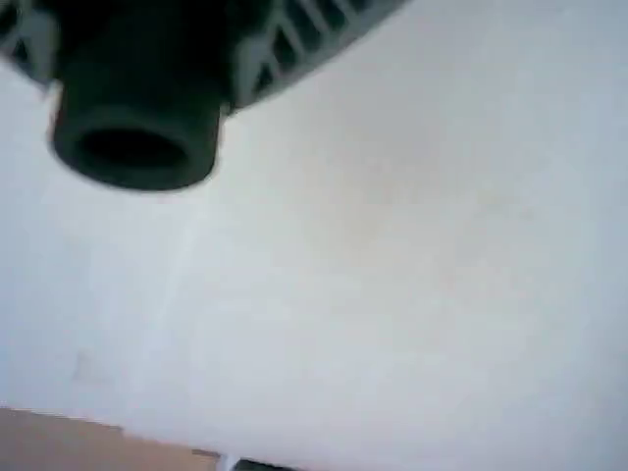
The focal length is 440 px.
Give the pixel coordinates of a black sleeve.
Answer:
[138, 132]

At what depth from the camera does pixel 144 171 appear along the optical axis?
0.095 m

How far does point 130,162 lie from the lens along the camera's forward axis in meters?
0.094

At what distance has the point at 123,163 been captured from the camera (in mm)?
93

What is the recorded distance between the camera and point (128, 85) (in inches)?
2.94
